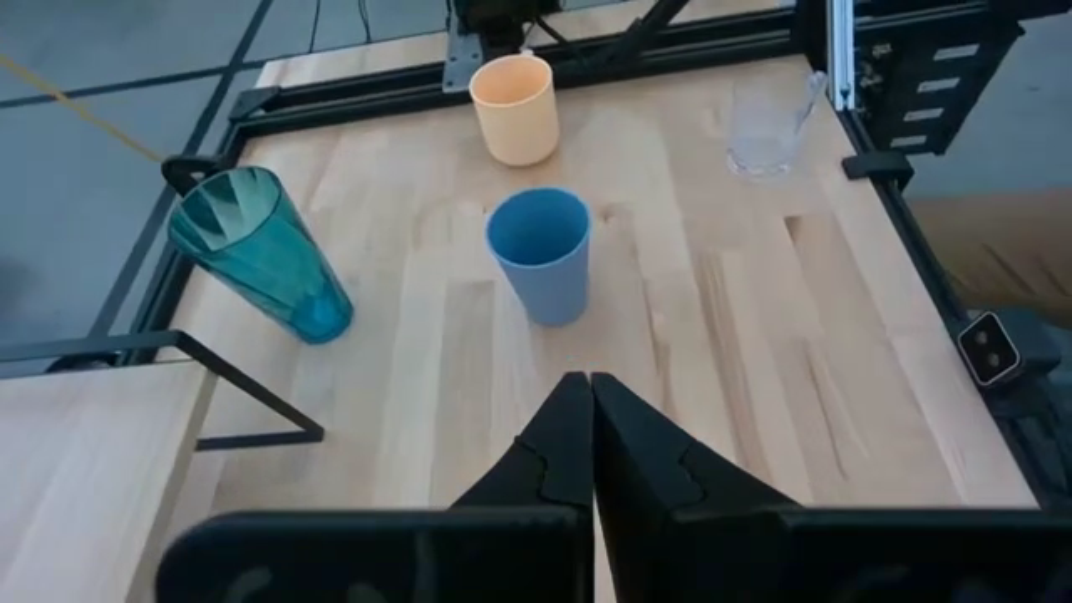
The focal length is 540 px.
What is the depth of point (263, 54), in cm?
259.7
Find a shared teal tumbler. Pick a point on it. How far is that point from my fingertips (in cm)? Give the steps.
Where the fingertips would meet: at (590, 400), depth ≈ 11.0 cm
Shared teal tumbler: at (252, 257), depth ≈ 40.2 cm
Forward = object depth − fingertip depth = 40.2 − 11.0 = 29.2 cm
Right of the fingertips ≈ -22.4 cm
Down from the fingertips ≈ -5.5 cm
Distance = √(forward² + right² + down²) = √(29.2² + (-22.4)² + (-5.5)²) = 37.2 cm
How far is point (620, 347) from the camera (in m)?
0.47
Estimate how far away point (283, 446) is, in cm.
46.4
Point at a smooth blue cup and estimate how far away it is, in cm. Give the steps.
Location: (541, 223)
Edge pixels: (538, 188), (538, 322)
Span in the image = 322 − 188 = 134 px
True span ≈ 11.5 cm
Depth = focal length × true span ÷ span in the image = 540 × 11.5 ÷ 134 = 46.3 cm
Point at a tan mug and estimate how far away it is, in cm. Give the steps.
Location: (511, 86)
Edge pixels: (507, 55), (521, 165)
Span in the image = √((521 − 507)² + (165 − 55)²) = 111 px
True span ≈ 11.4 cm
Depth = focal length × true span ÷ span in the image = 540 × 11.4 ÷ 111 = 55.5 cm
